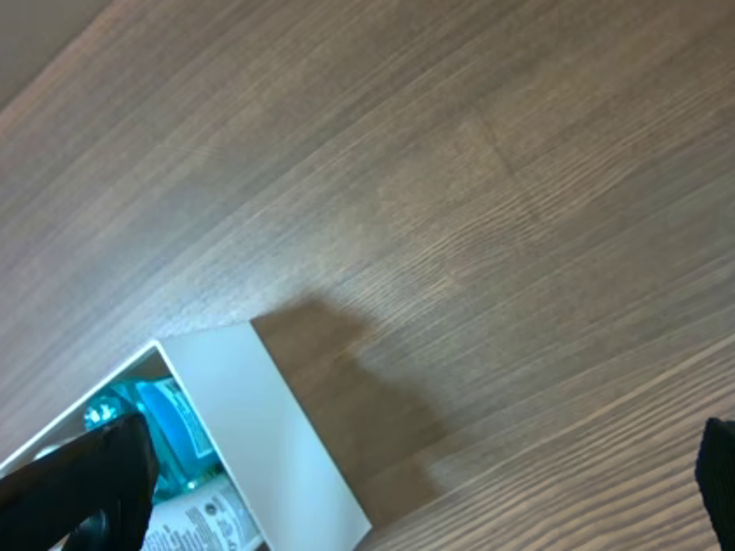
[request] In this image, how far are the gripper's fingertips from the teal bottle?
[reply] 31.2 cm.
